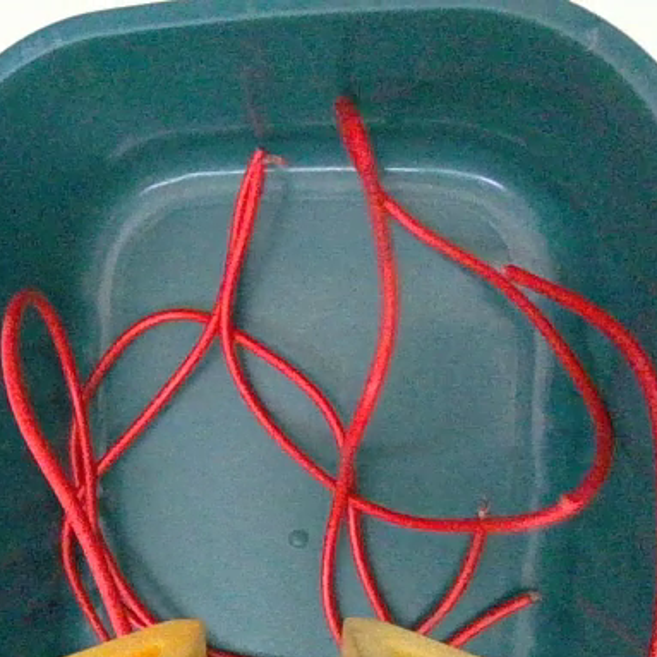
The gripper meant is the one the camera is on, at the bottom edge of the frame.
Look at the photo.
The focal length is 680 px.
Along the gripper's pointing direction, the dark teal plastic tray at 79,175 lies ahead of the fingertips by 12cm.
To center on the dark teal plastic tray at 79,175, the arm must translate left.
